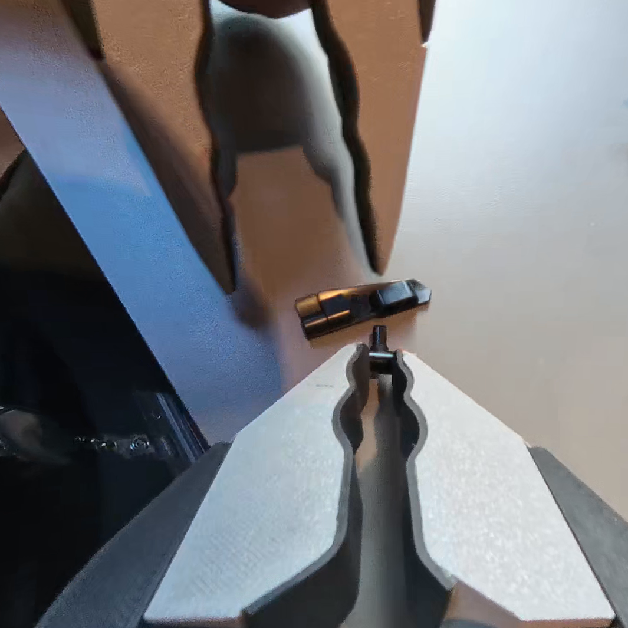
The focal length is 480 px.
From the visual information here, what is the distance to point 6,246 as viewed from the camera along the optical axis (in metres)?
0.326

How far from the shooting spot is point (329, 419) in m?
0.101

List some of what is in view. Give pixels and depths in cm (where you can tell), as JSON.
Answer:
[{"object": "tiny black plastic connector pin", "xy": [377, 348]}, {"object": "pale matte table", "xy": [551, 141], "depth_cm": 19.5}]

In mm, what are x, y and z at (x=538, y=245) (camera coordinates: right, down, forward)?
(85, -24, 173)

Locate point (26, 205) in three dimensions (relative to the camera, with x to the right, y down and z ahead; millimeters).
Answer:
(-173, -60, 346)

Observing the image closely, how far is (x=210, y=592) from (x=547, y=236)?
165 mm

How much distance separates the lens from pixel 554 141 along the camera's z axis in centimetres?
19.4

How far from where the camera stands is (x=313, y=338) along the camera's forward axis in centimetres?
16.4

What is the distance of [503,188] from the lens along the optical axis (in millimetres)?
186

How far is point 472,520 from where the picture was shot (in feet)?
0.231

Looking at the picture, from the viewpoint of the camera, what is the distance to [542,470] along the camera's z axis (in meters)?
0.080

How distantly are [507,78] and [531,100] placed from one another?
0.049 feet

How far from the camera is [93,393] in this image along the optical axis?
0.786 feet
